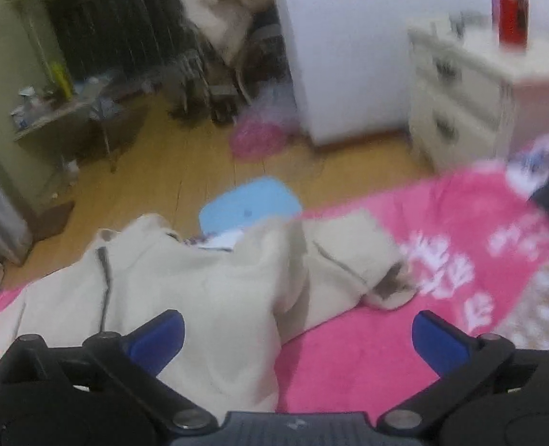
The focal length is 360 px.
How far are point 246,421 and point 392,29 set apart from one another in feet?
4.560

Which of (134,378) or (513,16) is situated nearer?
(134,378)

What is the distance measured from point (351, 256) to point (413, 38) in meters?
0.894

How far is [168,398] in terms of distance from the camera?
6.3 cm

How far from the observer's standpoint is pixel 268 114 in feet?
5.107

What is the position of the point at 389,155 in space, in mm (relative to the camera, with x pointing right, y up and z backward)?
(468, 282, -1408)

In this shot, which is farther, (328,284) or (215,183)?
(215,183)

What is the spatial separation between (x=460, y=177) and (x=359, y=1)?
940 millimetres

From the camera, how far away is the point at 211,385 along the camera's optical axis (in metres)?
0.331

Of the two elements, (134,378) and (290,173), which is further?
(290,173)

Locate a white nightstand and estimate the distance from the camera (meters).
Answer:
(497, 93), 0.656 meters

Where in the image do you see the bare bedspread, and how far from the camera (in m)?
(459,242), 0.389 m

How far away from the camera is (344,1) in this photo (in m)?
1.079

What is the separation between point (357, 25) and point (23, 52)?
2.105m

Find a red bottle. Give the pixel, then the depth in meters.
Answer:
(514, 12), 0.610 meters

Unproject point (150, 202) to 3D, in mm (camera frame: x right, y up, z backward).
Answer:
(-571, 98, -1586)

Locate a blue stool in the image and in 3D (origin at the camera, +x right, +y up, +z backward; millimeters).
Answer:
(250, 209), at (-63, 37, -938)

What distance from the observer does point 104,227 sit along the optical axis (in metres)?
1.540

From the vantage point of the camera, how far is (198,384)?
0.336m

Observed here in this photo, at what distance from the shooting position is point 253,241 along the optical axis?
0.362 meters

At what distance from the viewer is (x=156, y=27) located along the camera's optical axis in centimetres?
258.8
